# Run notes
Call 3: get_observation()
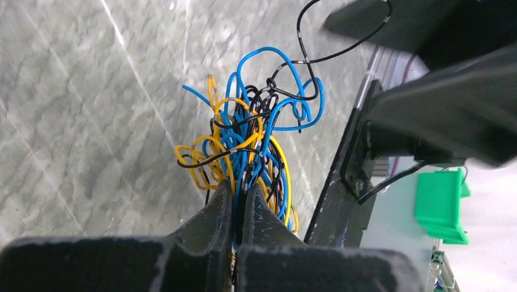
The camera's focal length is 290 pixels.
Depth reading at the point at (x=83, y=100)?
0.168 m
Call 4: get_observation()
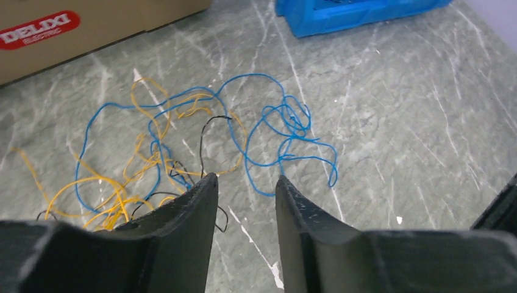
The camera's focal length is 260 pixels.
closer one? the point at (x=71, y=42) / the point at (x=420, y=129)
The point at (x=71, y=42)
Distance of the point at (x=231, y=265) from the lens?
0.290 m
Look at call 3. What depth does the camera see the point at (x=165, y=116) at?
0.206 m
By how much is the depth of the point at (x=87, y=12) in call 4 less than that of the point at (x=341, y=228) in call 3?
0.103 m
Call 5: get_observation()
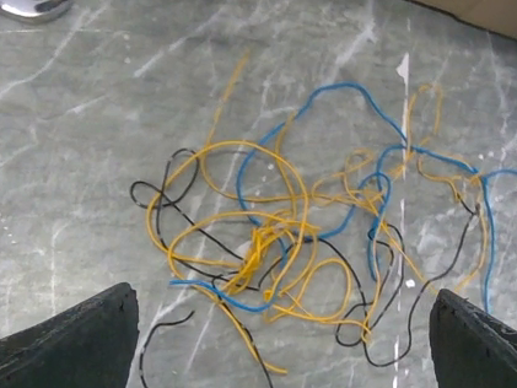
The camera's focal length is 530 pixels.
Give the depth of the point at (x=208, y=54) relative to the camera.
0.364 m
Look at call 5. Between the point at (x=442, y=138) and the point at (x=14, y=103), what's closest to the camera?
The point at (x=14, y=103)
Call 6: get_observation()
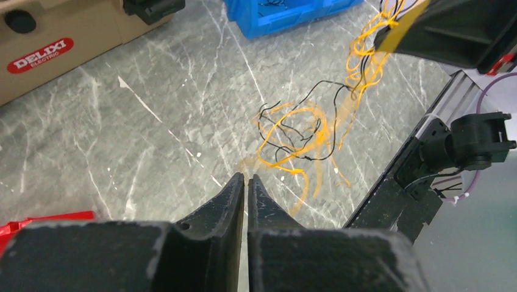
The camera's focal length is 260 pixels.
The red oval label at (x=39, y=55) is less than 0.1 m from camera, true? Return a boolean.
False
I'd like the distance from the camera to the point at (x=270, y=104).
0.476 m
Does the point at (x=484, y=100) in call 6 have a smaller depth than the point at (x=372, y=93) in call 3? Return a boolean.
False
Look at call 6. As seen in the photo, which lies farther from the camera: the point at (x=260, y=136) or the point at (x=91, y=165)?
The point at (x=260, y=136)
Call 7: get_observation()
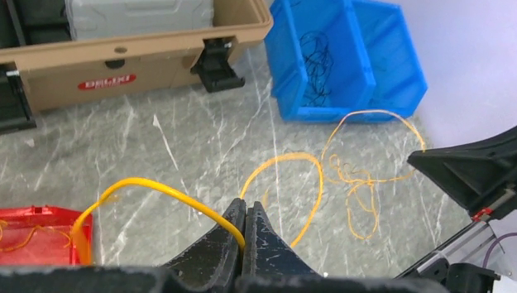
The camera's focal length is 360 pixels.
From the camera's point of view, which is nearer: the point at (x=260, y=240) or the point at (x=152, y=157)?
The point at (x=260, y=240)
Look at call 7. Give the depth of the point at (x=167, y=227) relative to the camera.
0.534 m
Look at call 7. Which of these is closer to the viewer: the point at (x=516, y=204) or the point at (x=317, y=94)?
The point at (x=516, y=204)
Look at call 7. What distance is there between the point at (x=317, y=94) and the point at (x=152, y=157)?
0.363 m
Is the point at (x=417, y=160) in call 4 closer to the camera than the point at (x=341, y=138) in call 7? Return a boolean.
True
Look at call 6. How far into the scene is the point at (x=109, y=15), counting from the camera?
0.346 m
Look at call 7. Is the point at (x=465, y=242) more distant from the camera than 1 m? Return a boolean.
False
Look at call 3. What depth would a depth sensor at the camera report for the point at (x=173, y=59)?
0.212 m
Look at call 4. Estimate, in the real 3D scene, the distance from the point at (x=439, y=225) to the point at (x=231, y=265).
0.281 m
